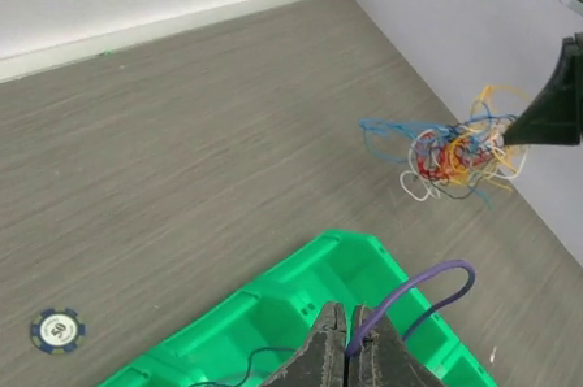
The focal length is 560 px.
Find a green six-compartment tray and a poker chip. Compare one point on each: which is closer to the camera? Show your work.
Green six-compartment tray: at (344, 270), depth ~ 62.3 cm
Poker chip: at (56, 329), depth ~ 46.1 cm
Comparison: 46.1 < 62.3
Answer: poker chip
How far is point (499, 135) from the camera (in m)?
0.614
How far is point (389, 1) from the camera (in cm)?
92.8
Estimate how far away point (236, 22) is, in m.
0.744
